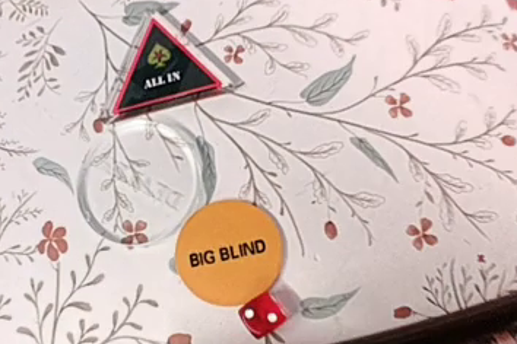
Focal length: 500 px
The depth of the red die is 21cm.
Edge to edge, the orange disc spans 5cm.
